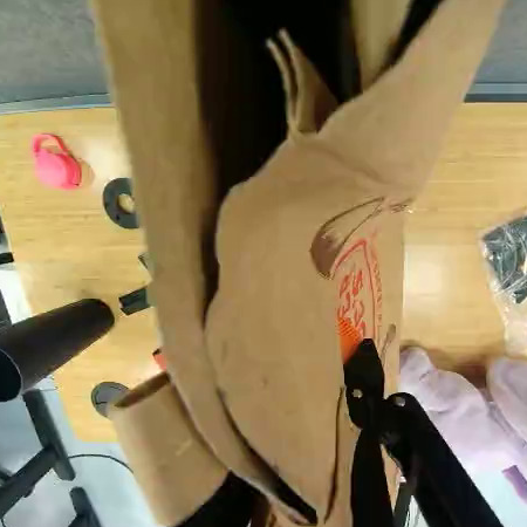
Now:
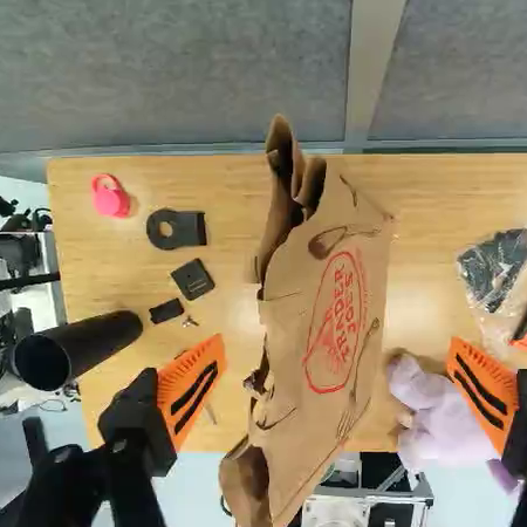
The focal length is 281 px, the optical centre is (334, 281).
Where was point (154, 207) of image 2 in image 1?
[109, 176]
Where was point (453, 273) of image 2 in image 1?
[477, 255]
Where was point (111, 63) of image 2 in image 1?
out of view
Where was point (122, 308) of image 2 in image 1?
[88, 296]
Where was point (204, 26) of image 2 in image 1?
out of view
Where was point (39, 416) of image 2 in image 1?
[38, 389]
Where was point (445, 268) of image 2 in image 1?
[467, 250]
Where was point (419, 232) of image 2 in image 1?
[439, 206]
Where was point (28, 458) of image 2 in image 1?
[33, 428]
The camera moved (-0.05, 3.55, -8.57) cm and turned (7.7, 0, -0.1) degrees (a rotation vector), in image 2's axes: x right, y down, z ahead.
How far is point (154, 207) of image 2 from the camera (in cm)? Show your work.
Match in image 1: (109, 176)
Lens distortion: small
With the camera's turn undone = (109, 176) rotated by (-7.7, 0, 0.1) degrees = (118, 217)
Disparity in x = 118 - 154 = -36 px
Pixels from centre = 118 - 334 = -216 px
Depth = (focal length × move right - pixels from centre × move ahead) / disparity = (281 × (-0.05) - (-216) × (-8.57)) / (-36) = (-14.05 - 1851.12) / (-36) = -1865.17 / (-36) = 51.8 cm
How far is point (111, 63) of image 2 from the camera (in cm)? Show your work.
Match in image 1: out of view, so can't triangulate
Estimated depth ≈ 28.4 cm
